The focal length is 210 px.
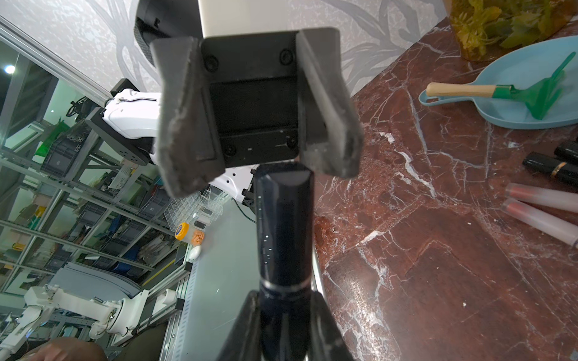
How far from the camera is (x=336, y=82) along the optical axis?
0.073m

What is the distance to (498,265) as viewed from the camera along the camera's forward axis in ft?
0.839

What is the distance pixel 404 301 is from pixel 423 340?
43 millimetres

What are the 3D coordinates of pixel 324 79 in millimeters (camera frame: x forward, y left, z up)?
(74, -12, 33)

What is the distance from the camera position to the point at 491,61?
0.388 meters

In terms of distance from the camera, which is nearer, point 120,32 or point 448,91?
point 448,91

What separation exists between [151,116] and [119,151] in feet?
0.423

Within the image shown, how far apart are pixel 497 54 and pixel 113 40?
0.837m

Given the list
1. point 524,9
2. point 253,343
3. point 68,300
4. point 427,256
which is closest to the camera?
point 253,343

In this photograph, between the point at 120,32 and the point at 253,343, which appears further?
the point at 120,32

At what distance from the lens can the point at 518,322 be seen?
0.741ft

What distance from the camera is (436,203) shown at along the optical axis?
332 millimetres

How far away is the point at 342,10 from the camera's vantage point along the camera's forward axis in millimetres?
551

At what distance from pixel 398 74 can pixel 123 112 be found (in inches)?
23.08

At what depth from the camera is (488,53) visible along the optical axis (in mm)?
387

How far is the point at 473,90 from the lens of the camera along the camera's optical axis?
0.337 meters

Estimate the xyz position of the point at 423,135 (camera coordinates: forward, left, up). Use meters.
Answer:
(0.404, -0.255, 0.079)
